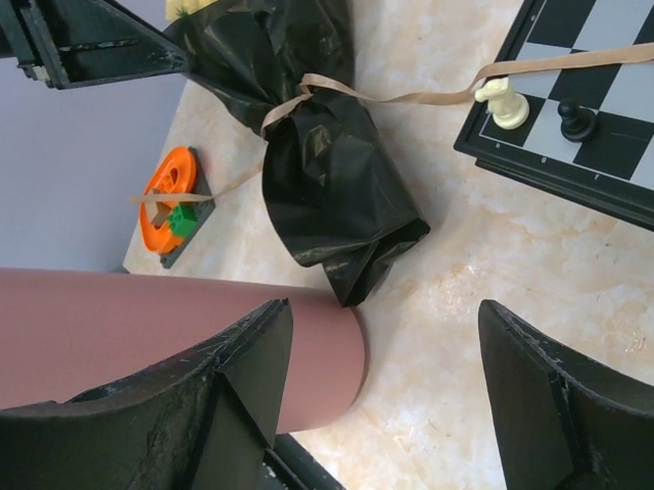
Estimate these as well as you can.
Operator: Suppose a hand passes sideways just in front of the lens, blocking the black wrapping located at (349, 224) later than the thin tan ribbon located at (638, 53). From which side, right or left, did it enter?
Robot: right
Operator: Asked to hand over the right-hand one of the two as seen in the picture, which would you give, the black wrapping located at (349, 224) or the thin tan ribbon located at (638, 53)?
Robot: the thin tan ribbon
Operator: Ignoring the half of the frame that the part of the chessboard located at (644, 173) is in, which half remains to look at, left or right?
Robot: left
